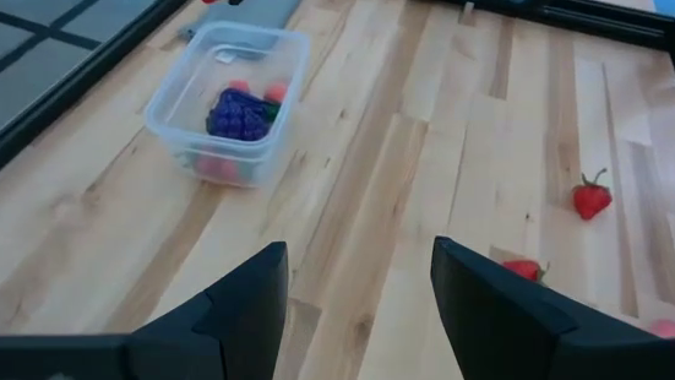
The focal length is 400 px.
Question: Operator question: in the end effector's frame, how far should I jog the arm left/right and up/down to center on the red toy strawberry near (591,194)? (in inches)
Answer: 10.3 in to the right, 3.4 in down.

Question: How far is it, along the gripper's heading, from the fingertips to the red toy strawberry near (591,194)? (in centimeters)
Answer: 27.6 cm.

